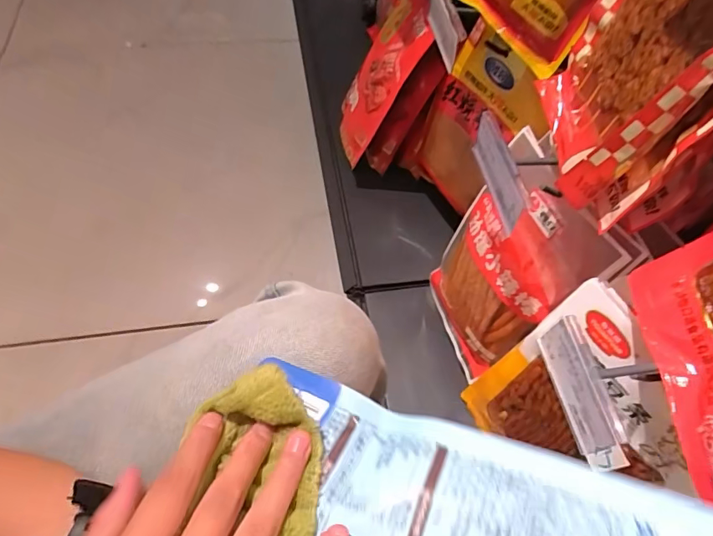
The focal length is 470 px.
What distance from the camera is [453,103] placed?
61.2cm

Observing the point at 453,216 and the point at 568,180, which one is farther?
the point at 453,216

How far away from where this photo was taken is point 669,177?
32.8cm

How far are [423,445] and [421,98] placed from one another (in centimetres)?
55.1

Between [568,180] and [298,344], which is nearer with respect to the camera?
[298,344]

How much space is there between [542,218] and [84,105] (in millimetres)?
1365

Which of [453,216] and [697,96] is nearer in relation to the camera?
[697,96]

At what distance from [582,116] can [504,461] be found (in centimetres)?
28.7

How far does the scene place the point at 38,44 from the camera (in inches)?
54.69

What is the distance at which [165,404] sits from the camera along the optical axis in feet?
0.92

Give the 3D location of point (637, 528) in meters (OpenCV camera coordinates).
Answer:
(0.112, 0.104, 0.189)

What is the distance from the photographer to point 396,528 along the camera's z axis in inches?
8.00

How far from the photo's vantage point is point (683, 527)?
184 millimetres

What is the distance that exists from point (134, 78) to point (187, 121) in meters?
0.17

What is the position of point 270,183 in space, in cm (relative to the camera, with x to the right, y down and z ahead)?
(-25.7, -25.2, 142.2)

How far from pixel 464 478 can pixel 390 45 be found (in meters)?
0.62

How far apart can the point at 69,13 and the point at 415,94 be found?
1262 millimetres

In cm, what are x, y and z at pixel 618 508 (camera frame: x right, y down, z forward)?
(10.7, 9.8, 19.3)

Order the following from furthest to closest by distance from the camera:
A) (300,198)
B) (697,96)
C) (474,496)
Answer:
(300,198) → (697,96) → (474,496)

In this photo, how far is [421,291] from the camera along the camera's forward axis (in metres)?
0.68

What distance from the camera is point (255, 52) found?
1.27 meters

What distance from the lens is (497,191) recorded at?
399 millimetres

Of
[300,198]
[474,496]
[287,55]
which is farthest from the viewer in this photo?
[300,198]
